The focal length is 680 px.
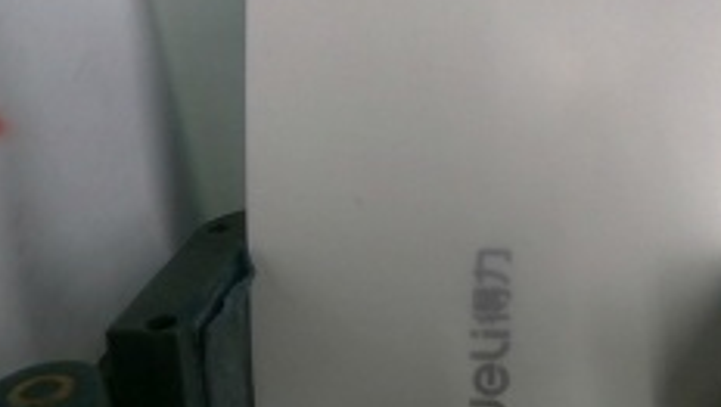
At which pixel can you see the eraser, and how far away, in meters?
[501,175], 0.082 meters

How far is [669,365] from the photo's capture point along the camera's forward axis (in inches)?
3.22

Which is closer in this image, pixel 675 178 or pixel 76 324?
pixel 675 178

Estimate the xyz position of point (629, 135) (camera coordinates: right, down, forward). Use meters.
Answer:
(0.033, -0.008, 0.081)

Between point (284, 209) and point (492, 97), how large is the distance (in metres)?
0.03

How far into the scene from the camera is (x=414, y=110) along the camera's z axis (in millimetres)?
84

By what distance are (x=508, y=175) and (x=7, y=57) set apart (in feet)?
0.23

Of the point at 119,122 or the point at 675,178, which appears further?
the point at 119,122

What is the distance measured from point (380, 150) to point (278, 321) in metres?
0.03

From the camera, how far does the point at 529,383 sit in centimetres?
8.3

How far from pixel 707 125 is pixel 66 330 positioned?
0.09m

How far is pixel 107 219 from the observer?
108 millimetres

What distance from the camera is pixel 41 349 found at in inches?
3.78

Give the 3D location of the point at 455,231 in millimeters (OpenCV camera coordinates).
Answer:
(12, 3, 84)

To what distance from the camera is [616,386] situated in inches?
3.23

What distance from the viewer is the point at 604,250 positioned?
0.08 metres

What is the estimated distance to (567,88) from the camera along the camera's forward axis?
8.1cm

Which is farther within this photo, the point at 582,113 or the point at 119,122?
the point at 119,122
